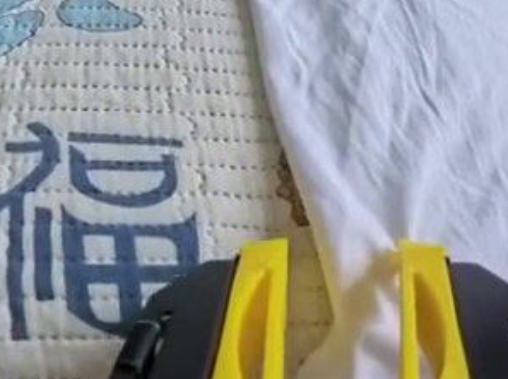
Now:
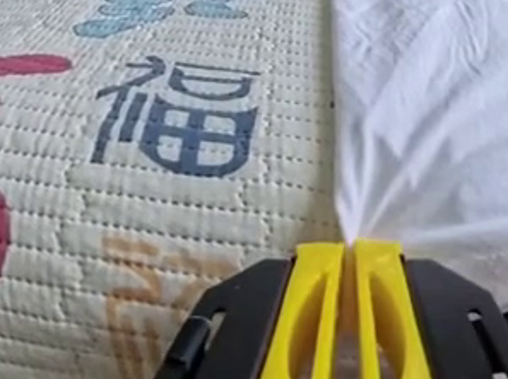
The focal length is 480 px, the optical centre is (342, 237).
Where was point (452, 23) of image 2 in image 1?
[396, 26]
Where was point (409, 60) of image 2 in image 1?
[357, 102]
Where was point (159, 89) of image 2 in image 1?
[63, 195]
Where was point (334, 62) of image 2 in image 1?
[269, 108]
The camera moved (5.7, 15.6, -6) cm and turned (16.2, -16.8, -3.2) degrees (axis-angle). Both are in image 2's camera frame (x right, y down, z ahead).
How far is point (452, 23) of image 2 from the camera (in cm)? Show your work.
Same point in image 1: (396, 26)
Lens distortion: too large to triangulate
Depth ~ 45.4 cm
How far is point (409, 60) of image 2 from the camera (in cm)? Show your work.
Same point in image 1: (357, 102)
Lens distortion: too large to triangulate
Depth ~ 39.9 cm
